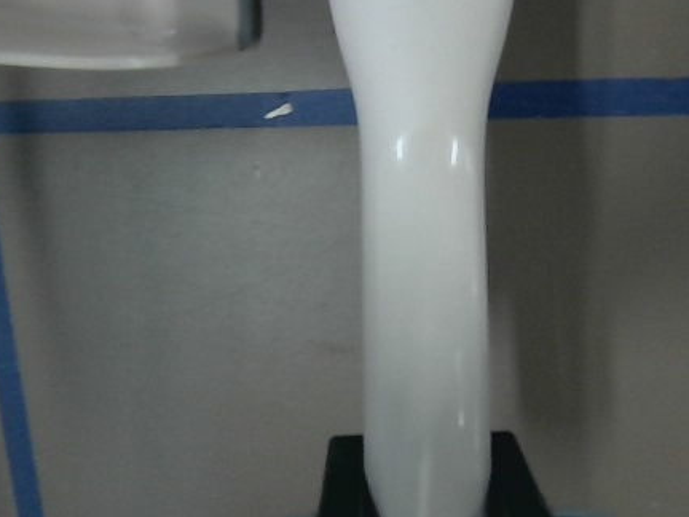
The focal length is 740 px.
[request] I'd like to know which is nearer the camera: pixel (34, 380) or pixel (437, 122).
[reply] Pixel (437, 122)
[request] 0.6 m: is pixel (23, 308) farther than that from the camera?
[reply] No
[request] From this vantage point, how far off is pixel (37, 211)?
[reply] 0.226 m
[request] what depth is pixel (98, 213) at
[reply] 0.223 m
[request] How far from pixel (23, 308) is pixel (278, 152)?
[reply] 0.098 m
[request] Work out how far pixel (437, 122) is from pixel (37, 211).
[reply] 0.143 m
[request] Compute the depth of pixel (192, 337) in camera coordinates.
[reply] 0.231 m
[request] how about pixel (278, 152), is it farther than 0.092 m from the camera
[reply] Yes
